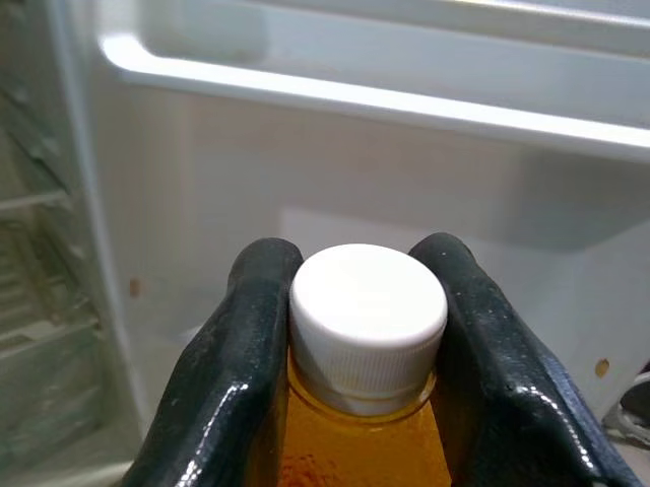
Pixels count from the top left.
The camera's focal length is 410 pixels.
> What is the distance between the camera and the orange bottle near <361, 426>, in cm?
7.2cm.
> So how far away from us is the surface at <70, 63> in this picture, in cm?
19.2cm.
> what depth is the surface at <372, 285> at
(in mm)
72mm.
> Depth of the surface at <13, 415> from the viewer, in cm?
51.9cm.
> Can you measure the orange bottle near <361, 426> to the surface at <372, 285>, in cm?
2.5cm.
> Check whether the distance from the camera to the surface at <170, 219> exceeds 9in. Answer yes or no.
Yes.
